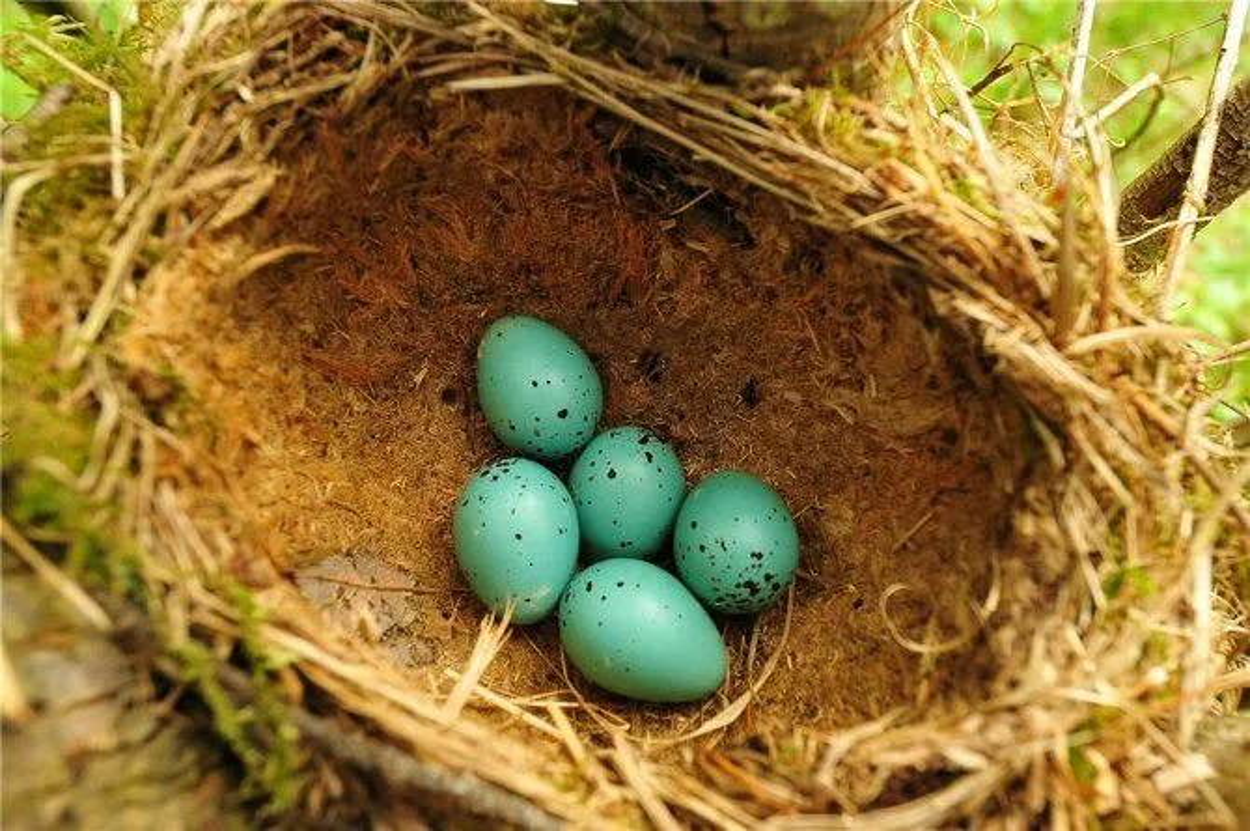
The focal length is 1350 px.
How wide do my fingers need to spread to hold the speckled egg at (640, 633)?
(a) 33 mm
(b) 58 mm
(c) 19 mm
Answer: c
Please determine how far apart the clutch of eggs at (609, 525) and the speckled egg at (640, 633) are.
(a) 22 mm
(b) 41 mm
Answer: a
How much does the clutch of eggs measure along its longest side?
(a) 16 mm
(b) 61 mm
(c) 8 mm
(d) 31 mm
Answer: b
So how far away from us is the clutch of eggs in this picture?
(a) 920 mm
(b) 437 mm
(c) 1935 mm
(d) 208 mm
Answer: d
